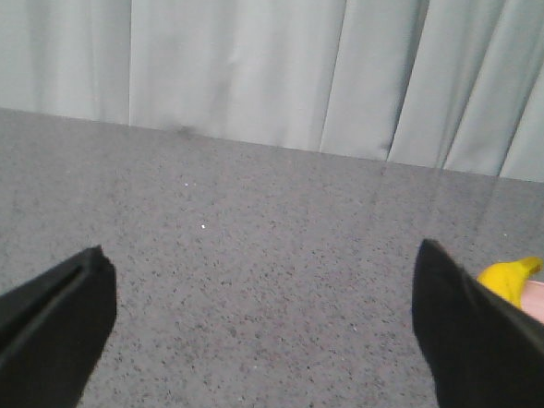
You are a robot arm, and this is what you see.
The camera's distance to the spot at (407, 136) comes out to 72.7 centimeters.
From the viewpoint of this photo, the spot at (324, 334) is 38.8 centimeters away.
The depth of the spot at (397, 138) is 72.9 centimeters.
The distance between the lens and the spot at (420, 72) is 67.1 centimeters.
